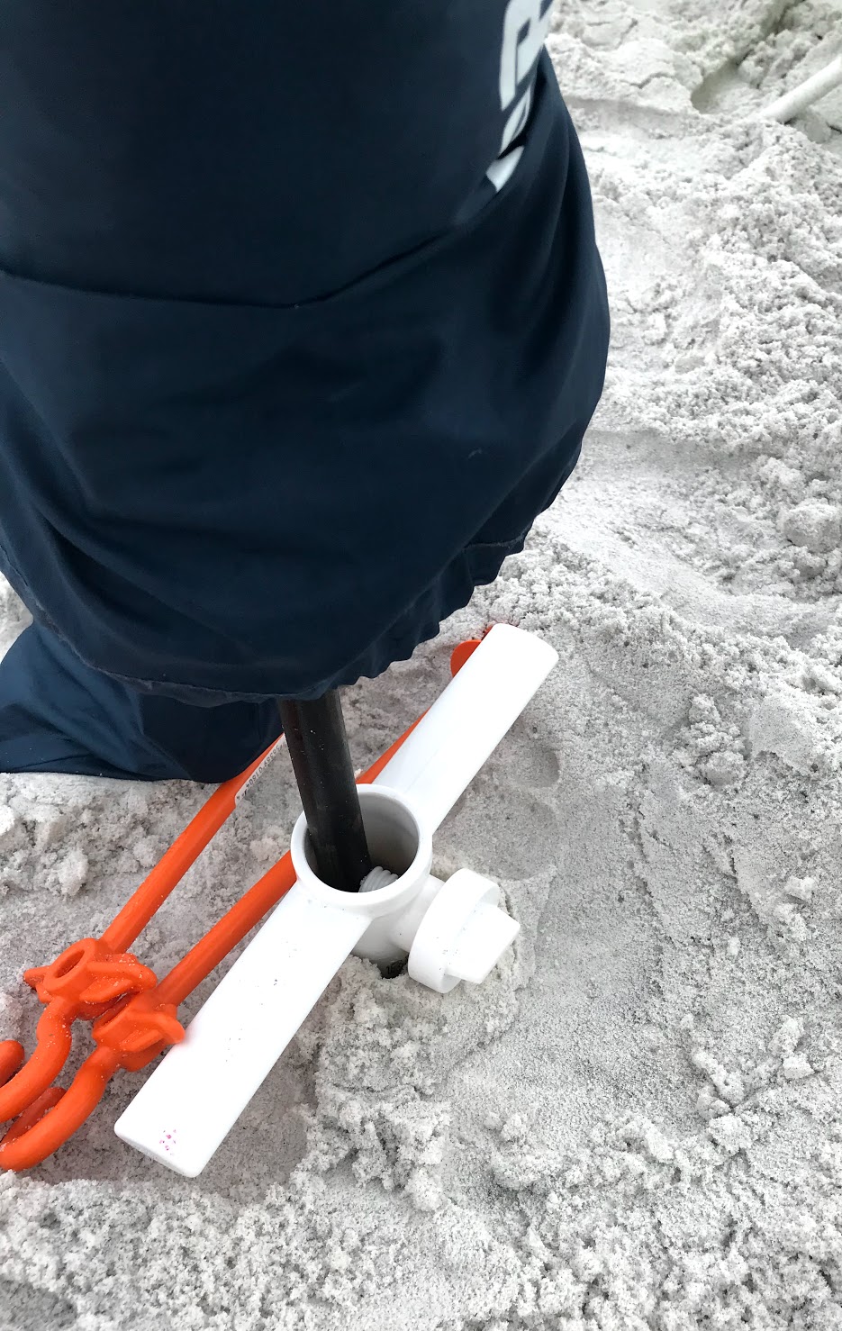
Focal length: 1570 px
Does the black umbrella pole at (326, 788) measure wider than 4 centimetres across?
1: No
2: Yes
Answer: 1
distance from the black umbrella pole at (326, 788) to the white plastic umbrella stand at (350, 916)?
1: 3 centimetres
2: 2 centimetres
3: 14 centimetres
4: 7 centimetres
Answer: 4
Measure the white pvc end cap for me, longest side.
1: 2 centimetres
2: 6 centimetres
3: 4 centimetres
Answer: 2
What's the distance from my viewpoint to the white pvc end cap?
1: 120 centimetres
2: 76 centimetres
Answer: 2
